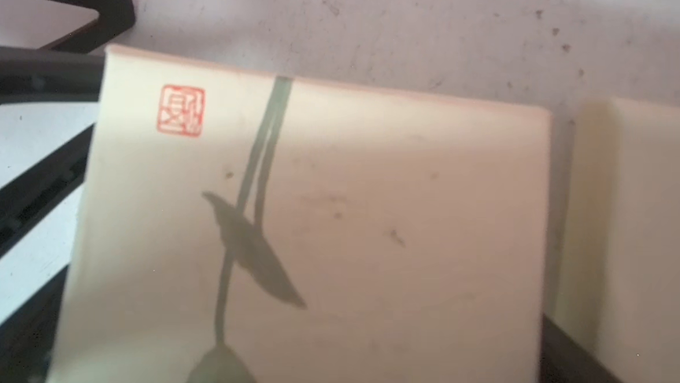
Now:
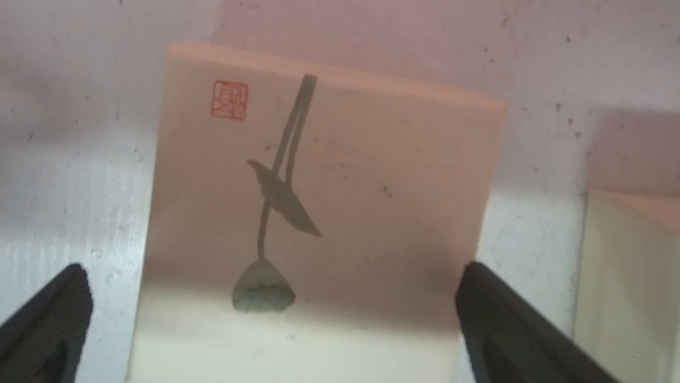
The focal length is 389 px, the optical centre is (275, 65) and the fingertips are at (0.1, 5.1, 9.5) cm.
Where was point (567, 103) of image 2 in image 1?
[551, 10]
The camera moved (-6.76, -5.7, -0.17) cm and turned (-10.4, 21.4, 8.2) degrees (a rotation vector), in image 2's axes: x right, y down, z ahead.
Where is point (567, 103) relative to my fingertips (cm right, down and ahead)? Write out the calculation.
Same point in image 1: (551, 10)
Lens distortion: small
With the camera's turn undone = (551, 10) rotated by (10.4, -21.4, -8.2) degrees = (366, -75)
Shift in x = 366 − 567 = -201 px
Pixels from centre = 366 − 275 = 91 px
Depth = (focal length × move right − pixels from centre × move ahead) / shift = (389 × (-6.76) − 91 × (-0.17)) / (-201) = (-2629.64 − (-15.47)) / (-201) = -2614.17 / (-201) = 13.0 cm
Right of the camera = (x − centre x) × depth / focal length = (567 − 275) × 13.0 / 389 = 9.8 cm
Down from the camera = (y − centre y) × depth / focal length = (103 − 65) × 13.0 / 389 = 1.3 cm
Offset = (right, down, depth) − fingertips = (9.8, 1.3, 13.0) − (0.1, 5.1, 9.5) = (9.7, -3.8, 3.5) cm
Between the fingers? no
